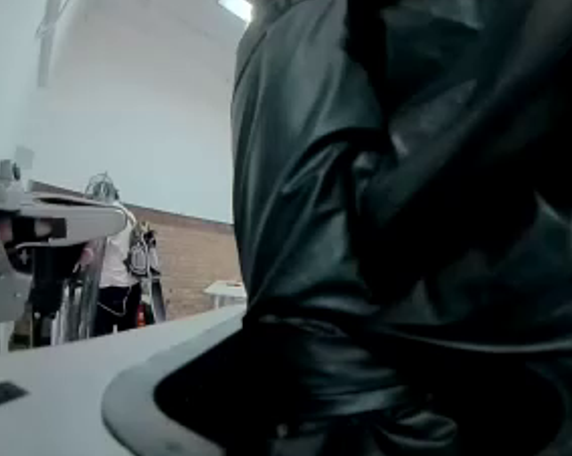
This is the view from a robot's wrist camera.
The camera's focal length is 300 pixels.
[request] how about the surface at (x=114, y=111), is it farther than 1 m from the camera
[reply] yes
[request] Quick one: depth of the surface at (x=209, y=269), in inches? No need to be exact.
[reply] 132 in
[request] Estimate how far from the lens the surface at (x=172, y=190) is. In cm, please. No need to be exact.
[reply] 285 cm
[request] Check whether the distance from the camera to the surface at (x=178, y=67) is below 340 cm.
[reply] yes
